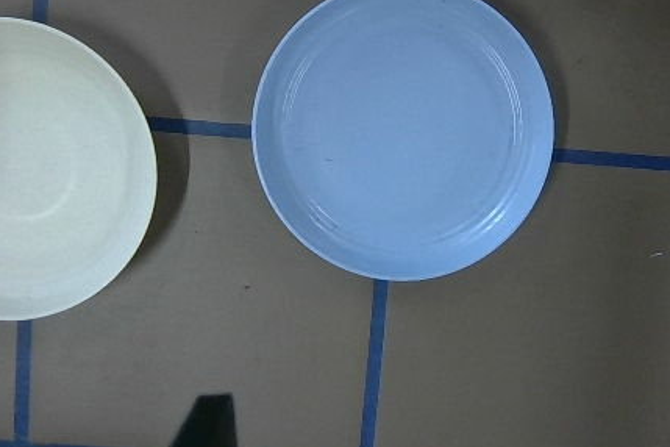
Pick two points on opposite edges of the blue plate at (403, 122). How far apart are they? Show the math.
Actual size ≈ 20.1 cm
Edges: (253, 129), (552, 129)
Size in pixels = 552 - 253 = 299 px
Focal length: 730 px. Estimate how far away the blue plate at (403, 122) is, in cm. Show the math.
Distance from the camera = focal length × actual size / size in pixels = 730 × 20.1 / 299 = 49.1 cm
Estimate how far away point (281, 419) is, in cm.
52.3
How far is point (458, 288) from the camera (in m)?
0.518
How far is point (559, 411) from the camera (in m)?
0.528
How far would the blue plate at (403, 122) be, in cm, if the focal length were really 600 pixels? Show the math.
Distance from the camera = focal length × actual size / size in pixels = 600 × 20.1 / 299 = 40.3 cm
